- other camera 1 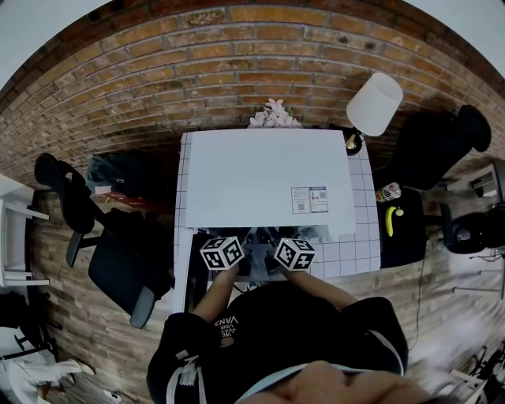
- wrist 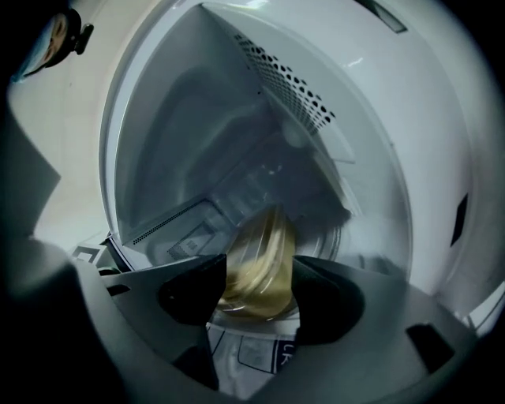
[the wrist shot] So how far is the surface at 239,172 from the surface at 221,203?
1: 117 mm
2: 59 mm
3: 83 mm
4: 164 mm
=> 1
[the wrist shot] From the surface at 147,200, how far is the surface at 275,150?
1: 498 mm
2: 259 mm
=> 2
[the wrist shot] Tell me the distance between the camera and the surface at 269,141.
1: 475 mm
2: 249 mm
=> 2
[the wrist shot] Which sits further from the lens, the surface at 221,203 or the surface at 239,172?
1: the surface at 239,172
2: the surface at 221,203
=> 2
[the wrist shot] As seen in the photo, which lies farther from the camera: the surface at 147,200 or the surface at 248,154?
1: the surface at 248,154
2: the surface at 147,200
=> 1
